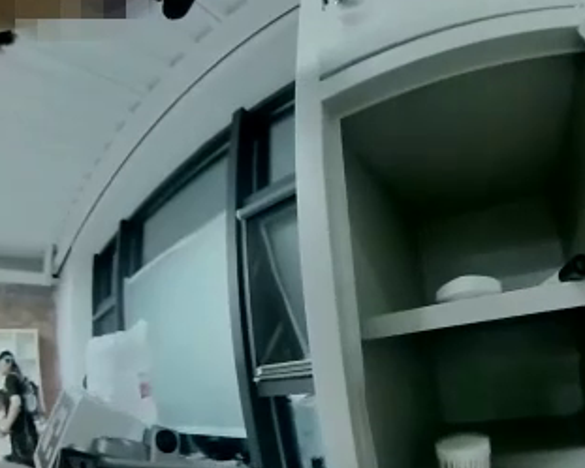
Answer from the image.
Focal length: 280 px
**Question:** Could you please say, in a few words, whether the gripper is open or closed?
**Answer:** The gripper can't be clearly seen

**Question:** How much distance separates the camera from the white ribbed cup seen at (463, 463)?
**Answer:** 15.9 cm.

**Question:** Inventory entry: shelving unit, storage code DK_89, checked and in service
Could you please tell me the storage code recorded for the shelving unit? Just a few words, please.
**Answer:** DK_89

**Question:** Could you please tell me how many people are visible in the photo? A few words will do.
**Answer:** One person

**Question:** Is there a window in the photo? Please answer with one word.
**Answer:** Yes

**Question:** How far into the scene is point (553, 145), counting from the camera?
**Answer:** 32.0 cm.

